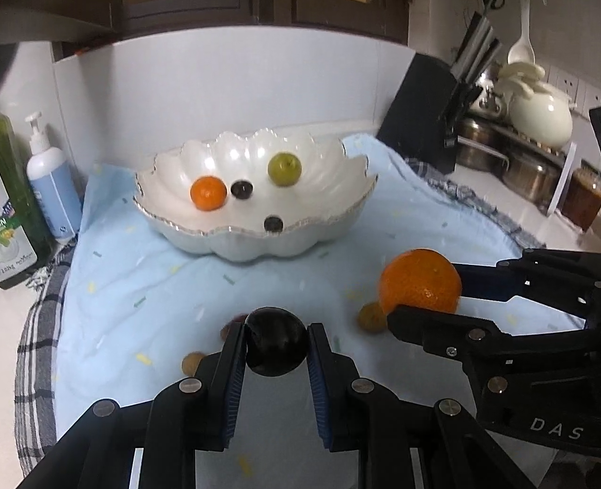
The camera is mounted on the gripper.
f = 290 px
Camera-wise, the point at (309,31) or the point at (32,243), which is closer?
point at (32,243)
Give the 3D distance separating the point at (32,243) and the point at (309,31). (in inches)
20.9
what depth is the point at (102,300) at
(in inches)
9.2
